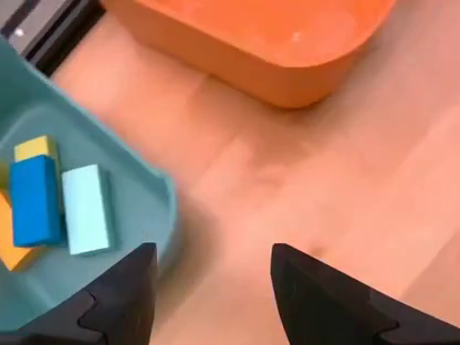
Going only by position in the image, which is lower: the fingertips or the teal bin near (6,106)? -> the fingertips
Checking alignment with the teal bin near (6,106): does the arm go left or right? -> left
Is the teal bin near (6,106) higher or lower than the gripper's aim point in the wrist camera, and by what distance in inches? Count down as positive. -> -1.2
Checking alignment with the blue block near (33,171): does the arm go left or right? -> left
